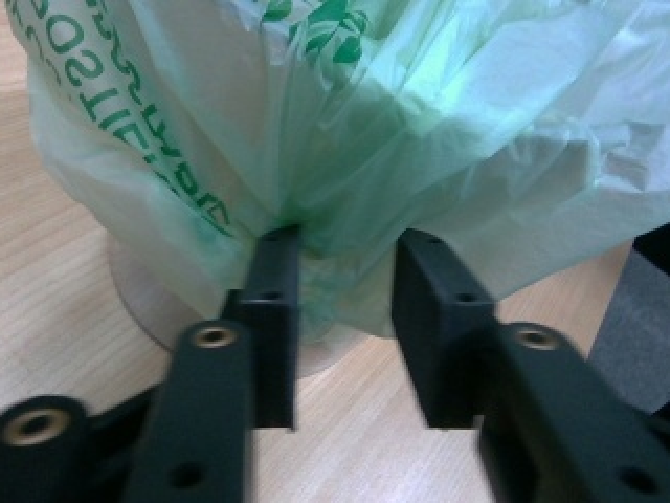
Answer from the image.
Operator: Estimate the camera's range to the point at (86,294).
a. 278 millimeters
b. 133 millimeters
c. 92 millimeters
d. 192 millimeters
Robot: d
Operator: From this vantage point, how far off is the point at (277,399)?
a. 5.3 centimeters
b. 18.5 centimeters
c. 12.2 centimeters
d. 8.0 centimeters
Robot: d
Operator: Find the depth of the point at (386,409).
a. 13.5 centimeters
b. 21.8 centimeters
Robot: b
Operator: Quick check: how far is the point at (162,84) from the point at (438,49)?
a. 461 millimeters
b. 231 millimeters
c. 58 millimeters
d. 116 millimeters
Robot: c
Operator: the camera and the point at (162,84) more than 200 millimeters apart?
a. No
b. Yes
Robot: a
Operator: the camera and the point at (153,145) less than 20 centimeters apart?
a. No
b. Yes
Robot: b
